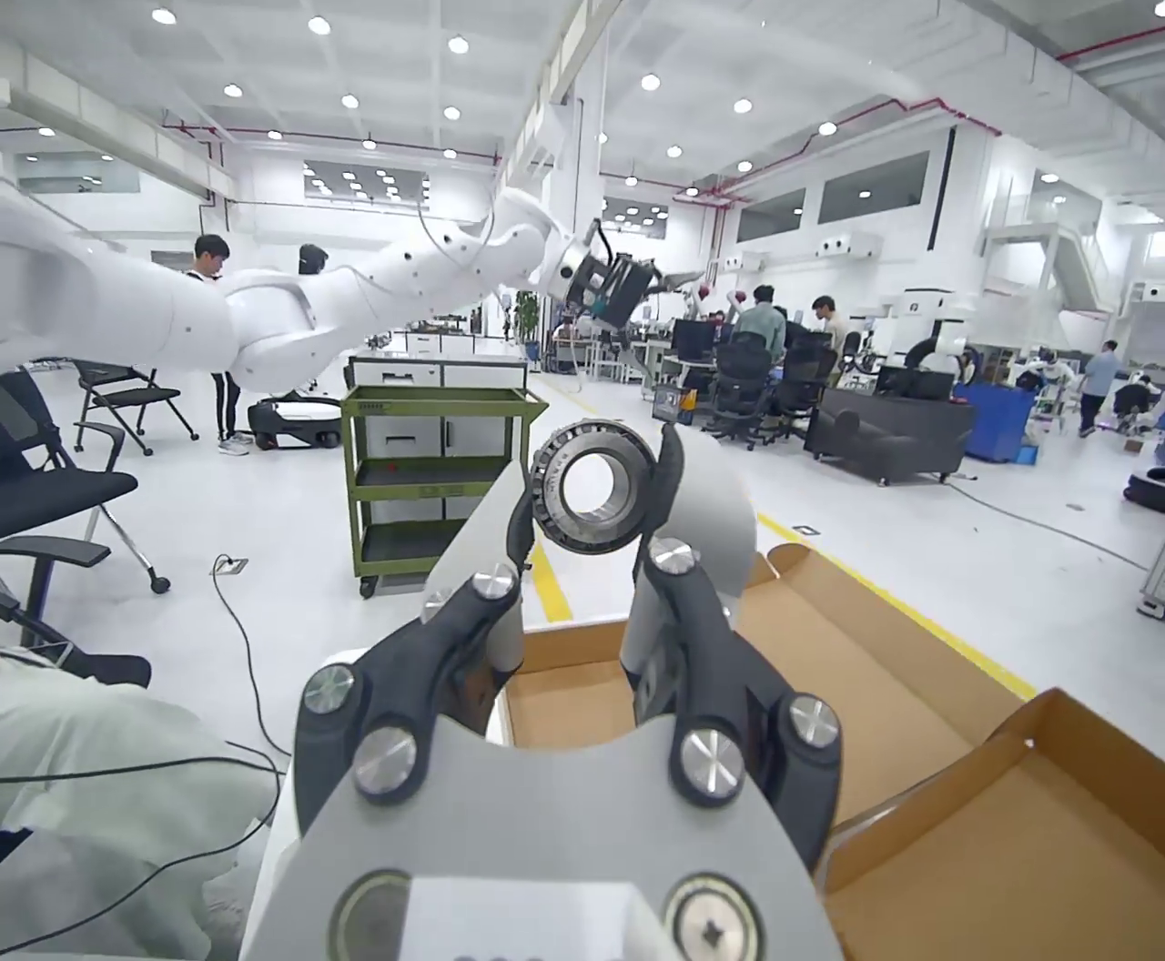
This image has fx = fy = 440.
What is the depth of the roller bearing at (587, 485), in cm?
13.0
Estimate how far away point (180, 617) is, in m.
1.53
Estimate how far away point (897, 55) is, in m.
3.34
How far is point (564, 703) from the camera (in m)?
0.55
